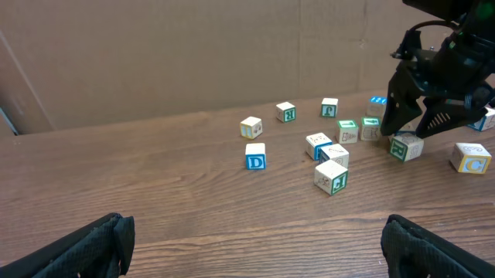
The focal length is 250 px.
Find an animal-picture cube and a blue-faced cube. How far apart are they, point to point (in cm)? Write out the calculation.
Animal-picture cube: at (255, 149), depth ≈ 38.6 cm
Blue-faced cube: at (317, 140), depth ≈ 39.5 cm
Offset in the image plane ≈ 9.8 cm
Depth offset = 39.5 - 38.6 = 0.9 cm
Distance = √(offset in the image plane² + depth offset²) = √(9.8² + 0.9²) = 9.8 cm
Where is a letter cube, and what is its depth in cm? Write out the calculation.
Position in the image: (472, 157)
Edge pixels: (469, 172), (471, 143)
Size in pixels = √((471 - 469)² + (172 - 143)²) = 29 px
Actual size ≈ 3.9 cm
Depth = focal length × actual size / size in pixels = 250 × 3.9 / 29 = 33.6 cm
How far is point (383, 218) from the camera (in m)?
0.287
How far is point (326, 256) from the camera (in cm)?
25.5
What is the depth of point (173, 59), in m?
0.578
